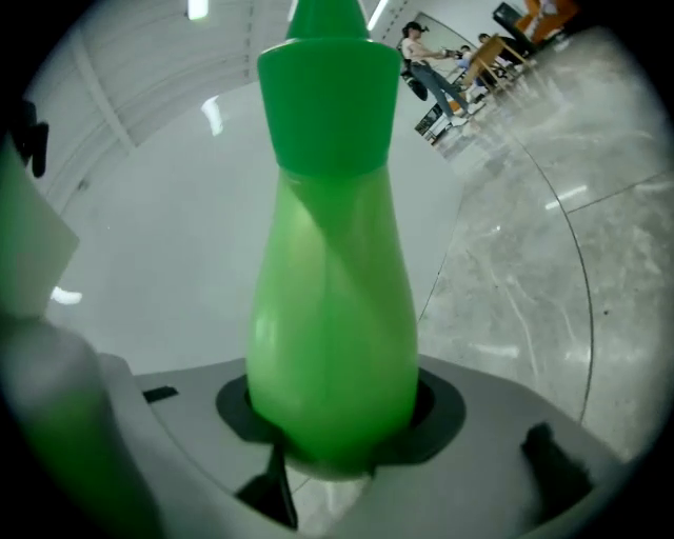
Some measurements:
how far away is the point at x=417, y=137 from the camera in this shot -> 0.340 meters
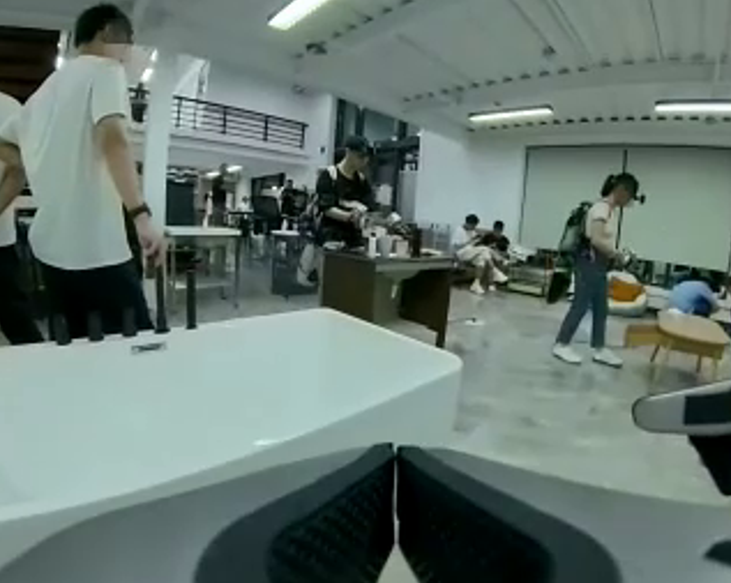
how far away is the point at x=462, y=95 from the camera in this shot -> 4.300 meters
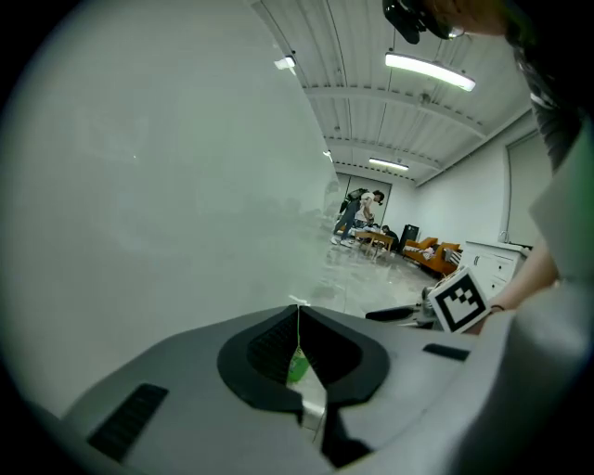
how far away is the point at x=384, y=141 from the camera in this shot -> 2.979 meters
